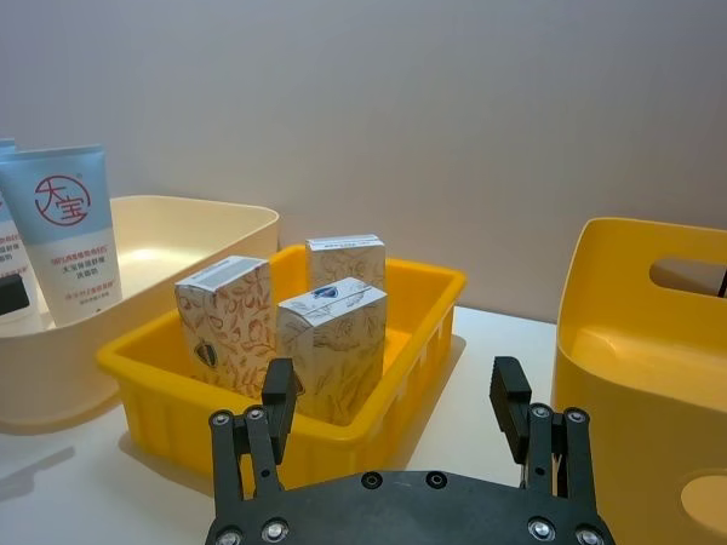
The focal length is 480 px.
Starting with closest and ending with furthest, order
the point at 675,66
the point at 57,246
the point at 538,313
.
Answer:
the point at 57,246 → the point at 675,66 → the point at 538,313

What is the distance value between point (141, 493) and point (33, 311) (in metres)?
0.247

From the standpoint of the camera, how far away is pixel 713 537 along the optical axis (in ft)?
0.628

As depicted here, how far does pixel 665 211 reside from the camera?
418 millimetres

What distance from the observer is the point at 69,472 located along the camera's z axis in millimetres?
293

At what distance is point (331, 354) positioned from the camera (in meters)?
0.276

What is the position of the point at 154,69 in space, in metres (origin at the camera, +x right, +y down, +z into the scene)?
(-0.255, -0.248, 0.581)

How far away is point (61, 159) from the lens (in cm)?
35.7

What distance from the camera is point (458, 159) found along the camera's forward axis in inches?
18.65

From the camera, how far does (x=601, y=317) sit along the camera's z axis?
0.456 m

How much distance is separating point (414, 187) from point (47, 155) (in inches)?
12.78

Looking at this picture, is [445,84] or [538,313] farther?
[538,313]

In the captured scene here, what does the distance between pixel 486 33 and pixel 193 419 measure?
1.297ft

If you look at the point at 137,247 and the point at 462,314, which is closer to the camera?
the point at 462,314

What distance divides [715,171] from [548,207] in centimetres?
13.4

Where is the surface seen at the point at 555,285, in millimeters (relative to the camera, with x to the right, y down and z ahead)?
(194, 13, 479)

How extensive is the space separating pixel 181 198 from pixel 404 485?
59.6cm

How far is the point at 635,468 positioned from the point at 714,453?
0.102ft

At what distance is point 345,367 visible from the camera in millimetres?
291

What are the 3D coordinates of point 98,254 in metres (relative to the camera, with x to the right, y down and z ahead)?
(-0.213, -0.014, 0.381)

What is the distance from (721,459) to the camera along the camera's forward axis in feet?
0.579

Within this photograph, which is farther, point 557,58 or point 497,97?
point 497,97

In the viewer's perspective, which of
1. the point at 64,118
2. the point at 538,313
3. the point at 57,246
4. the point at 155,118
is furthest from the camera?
the point at 64,118
